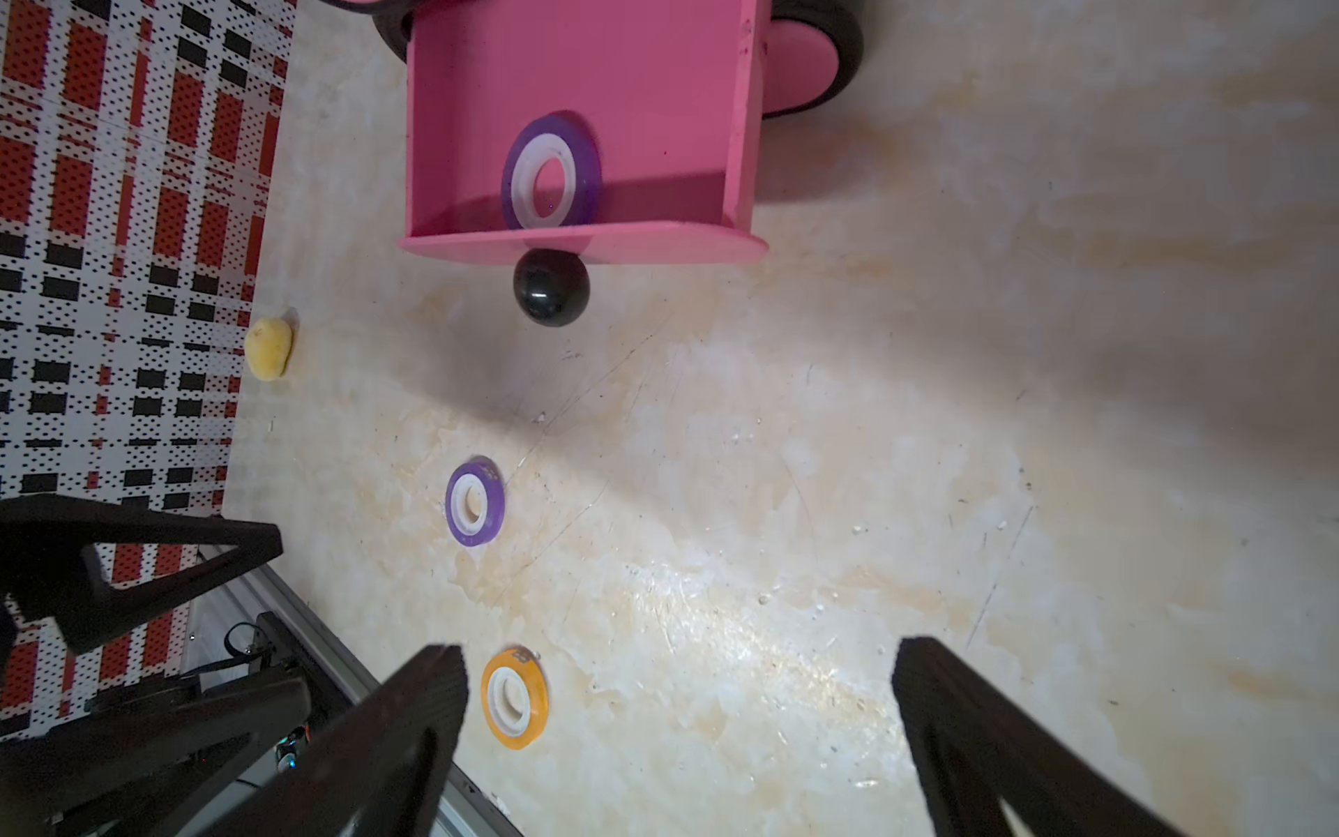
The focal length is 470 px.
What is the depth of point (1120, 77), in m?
0.173
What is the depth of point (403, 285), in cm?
40.5
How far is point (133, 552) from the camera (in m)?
0.559
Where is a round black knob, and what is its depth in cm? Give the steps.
Position in the image: (551, 283)
Opposite edges: (513, 287), (589, 287)
Apparent size = 589 − 513 = 76 px
Actual size ≈ 3.0 cm
Distance = focal length × actual size / apparent size = 470 × 3.0 / 76 = 18.6 cm
